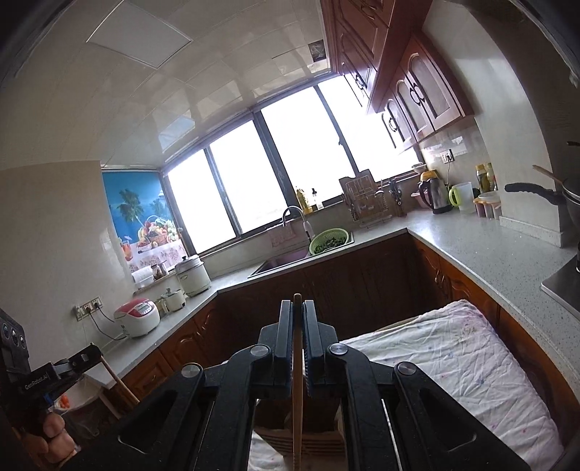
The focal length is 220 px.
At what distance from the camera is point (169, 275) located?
1.834 metres

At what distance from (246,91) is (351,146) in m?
1.096

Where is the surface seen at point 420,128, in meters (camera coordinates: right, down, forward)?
(0.726, -0.694, 1.005)

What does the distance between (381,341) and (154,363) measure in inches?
44.20

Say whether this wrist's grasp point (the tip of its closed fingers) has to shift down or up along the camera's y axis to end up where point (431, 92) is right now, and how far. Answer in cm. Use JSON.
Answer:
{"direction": "up", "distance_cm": 74.2}

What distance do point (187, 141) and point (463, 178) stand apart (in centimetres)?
260.2

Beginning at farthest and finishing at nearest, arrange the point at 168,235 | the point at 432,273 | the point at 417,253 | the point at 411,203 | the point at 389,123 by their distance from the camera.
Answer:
the point at 168,235, the point at 411,203, the point at 389,123, the point at 417,253, the point at 432,273

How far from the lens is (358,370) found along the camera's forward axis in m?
0.064

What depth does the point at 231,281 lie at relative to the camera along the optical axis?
1.737m

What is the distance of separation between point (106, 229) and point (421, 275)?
2.316 m

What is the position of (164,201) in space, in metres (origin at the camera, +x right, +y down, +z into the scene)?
(-1.521, -0.542, 2.244)

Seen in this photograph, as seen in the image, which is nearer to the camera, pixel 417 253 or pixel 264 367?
pixel 264 367

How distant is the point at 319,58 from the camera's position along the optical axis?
4.518ft

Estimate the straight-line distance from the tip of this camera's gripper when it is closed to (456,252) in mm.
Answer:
770

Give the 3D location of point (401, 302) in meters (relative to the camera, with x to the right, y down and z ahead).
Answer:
(0.714, 0.359, 1.340)

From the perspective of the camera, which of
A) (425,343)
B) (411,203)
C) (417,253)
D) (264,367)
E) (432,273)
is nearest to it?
(264,367)

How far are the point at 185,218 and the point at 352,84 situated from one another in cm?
227.7

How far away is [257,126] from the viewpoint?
78.86 inches

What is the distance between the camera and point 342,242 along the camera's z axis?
1.578m

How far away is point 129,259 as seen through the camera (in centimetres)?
160.7

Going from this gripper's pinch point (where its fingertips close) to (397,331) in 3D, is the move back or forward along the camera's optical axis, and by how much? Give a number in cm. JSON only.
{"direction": "forward", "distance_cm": 37.9}

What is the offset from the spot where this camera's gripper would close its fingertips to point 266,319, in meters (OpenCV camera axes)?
(-0.208, 0.489, 1.472)

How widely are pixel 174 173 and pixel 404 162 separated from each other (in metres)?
2.545

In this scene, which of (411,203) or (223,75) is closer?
(223,75)

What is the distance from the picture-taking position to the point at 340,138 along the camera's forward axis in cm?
187.9

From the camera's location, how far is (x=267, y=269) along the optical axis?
183.2 cm

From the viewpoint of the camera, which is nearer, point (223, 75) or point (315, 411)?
point (315, 411)
